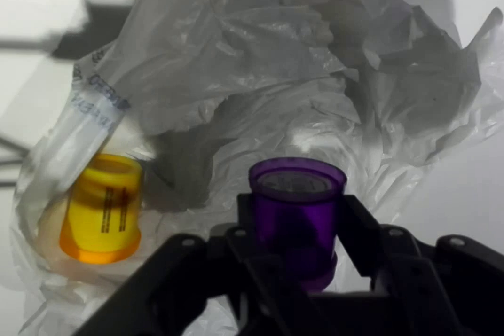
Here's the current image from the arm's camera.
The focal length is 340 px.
Input: On the image's horizontal axis, does the purple container at (297, 183) fall left or right of the yellow container at (100, 235)?
Output: Right.
Input: To reach the yellow container at (100, 235) in this image, which way should the purple container at (297, 183) go vertically?
Output: Down.
Input: Is the yellow container at (100, 235) too wide to be grasped by fingers that can open only to 26 millimetres? (yes/no)
Output: Yes.
